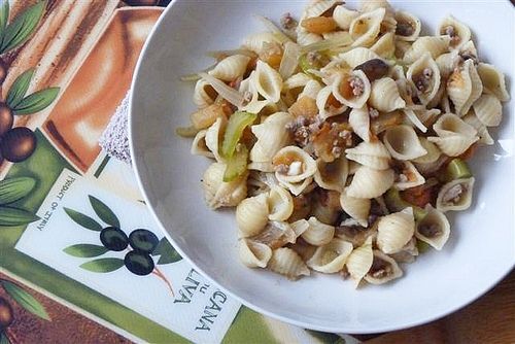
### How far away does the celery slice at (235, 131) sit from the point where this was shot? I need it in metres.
0.589

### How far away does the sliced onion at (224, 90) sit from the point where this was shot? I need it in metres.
0.602

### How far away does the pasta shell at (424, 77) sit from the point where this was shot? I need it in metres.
0.589

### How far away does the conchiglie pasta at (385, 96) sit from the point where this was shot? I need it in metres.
0.570

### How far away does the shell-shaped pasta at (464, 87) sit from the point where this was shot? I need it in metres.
0.579

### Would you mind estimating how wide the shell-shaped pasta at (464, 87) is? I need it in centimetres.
1.9

